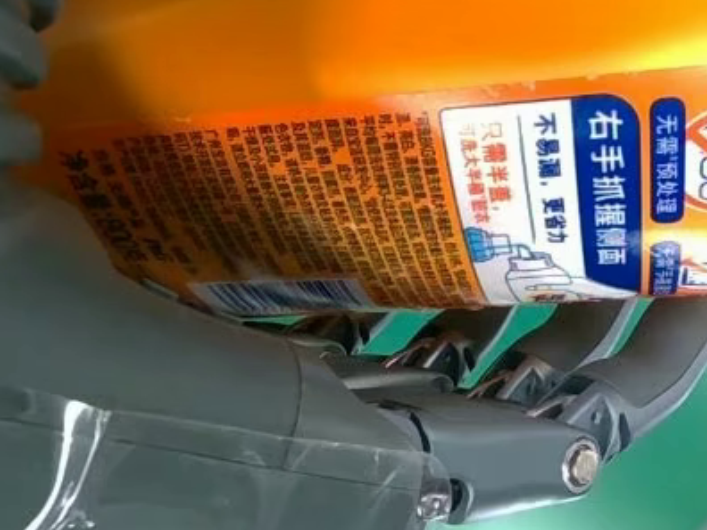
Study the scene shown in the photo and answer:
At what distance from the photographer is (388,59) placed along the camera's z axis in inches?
4.51

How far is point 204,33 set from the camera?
0.122 metres

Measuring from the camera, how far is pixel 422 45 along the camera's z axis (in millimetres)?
113

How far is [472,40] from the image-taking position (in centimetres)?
11.1

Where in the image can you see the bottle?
(679, 57)
